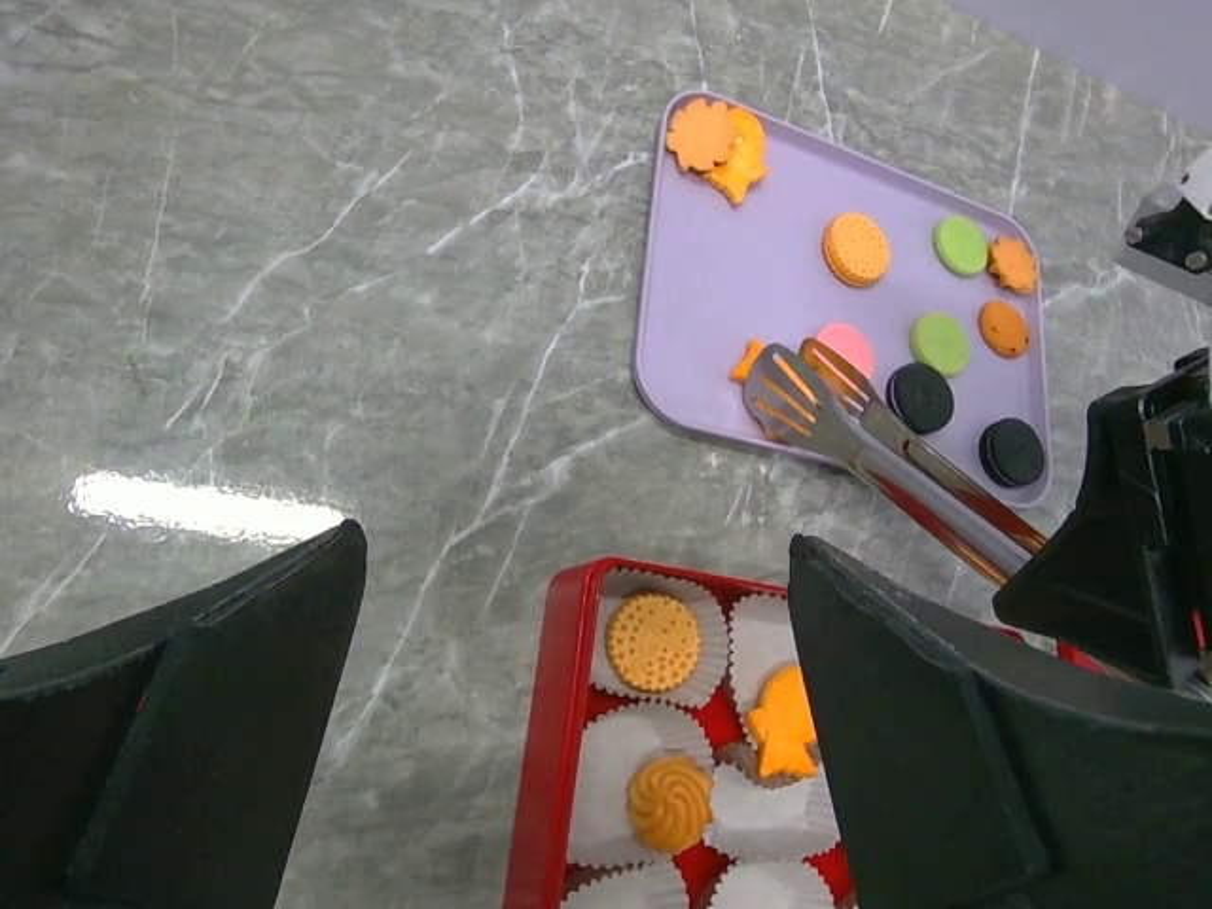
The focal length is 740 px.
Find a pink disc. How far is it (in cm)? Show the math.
Pixel: (839, 336)
Edge pixels: (826, 326), (874, 361)
Size in the image = √((874 − 826)² + (361 − 326)²) = 59 px
True size ≈ 3.7 cm
Distance = focal length × true size ÷ size in the image = 740 × 3.7 ÷ 59 = 46.4 cm
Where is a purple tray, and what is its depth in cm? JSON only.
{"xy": [733, 275], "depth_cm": 44.7}
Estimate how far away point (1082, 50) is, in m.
0.630
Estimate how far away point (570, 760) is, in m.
0.297
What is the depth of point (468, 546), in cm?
35.5
